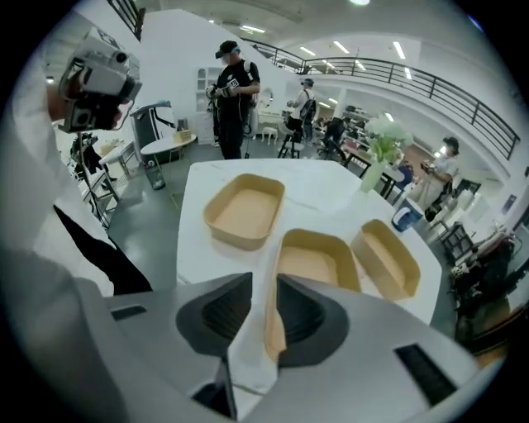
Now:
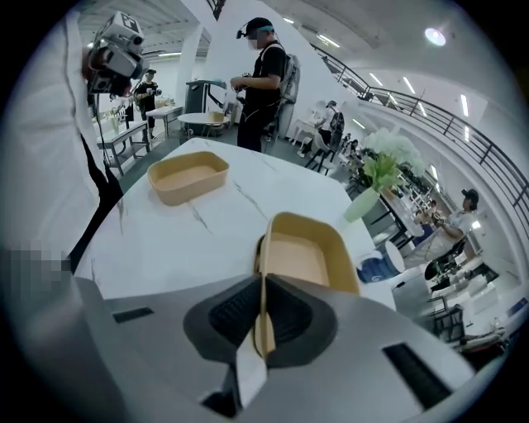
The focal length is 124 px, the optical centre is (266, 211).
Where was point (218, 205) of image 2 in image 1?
[296, 224]
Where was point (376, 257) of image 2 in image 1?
[406, 212]
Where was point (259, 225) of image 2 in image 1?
[334, 225]
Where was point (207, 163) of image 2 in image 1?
[246, 187]
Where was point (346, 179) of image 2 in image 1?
[314, 153]
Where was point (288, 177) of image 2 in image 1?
[308, 173]
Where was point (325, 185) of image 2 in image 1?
[331, 169]
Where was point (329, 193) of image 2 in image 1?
[340, 175]
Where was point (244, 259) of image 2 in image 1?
hidden
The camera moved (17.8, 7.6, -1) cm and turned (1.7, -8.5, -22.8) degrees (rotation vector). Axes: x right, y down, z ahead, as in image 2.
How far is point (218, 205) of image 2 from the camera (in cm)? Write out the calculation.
Same point in image 1: (296, 224)
Lens distortion: small
Corrected for the turn = (296, 224) rotated by (-1.7, 8.5, 22.8) degrees = (307, 243)
Shift in x = 307 - 218 = 89 px
Pixels from centre = 307 - 266 = 41 px
Depth = (focal length * move right - pixels from centre * move ahead) / shift = (124 * 17.8 - 41 * (-1)) / 89 = (2207.2 - (-41)) / 89 = 2248.2 / 89 = 25.3 cm
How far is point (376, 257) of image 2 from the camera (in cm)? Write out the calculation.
Same point in image 1: (406, 212)
Lens distortion: too large to triangulate
Estimated depth: about 18.4 cm
